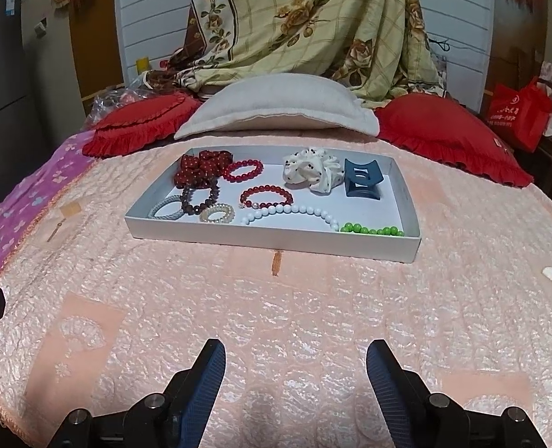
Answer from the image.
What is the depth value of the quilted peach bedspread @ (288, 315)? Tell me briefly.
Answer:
The quilted peach bedspread @ (288, 315) has a depth from the camera of 22.4cm.
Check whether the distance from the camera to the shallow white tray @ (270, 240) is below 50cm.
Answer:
Yes
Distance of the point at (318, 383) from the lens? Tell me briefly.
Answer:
Along the camera's viewing axis, the point at (318, 383) is 17.4cm out.
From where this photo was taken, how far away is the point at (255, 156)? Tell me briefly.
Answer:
The camera is separated from the point at (255, 156) by 45.7cm.
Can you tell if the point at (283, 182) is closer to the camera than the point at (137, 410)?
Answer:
No
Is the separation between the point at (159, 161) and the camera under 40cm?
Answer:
No
